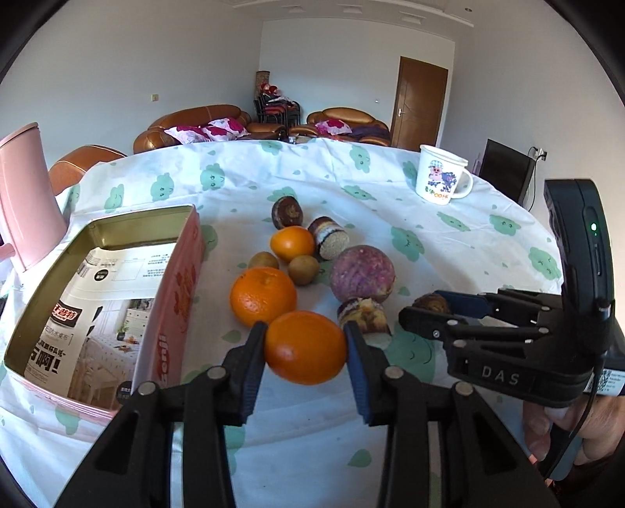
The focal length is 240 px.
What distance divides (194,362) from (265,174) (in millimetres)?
338

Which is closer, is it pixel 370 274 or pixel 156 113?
pixel 370 274

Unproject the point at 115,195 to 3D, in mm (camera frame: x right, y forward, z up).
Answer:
(-333, 305, 126)

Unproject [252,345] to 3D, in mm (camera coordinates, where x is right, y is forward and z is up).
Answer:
(-22, 93, -32)

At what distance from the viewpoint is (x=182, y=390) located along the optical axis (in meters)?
0.068

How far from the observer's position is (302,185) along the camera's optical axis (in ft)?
1.189

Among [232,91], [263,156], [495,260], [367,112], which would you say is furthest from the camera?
[367,112]

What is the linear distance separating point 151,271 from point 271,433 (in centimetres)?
18.1

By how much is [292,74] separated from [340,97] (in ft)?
3.289

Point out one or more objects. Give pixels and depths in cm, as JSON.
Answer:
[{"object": "pink tin", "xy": [171, 296], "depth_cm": 13.6}]

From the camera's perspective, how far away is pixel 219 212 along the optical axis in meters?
0.288

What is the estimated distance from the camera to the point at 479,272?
0.235 metres

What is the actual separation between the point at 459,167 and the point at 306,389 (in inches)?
16.83

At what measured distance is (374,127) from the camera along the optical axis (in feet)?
10.220

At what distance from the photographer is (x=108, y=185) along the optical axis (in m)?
0.300

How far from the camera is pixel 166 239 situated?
232mm

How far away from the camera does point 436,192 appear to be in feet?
1.251

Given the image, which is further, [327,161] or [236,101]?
[236,101]
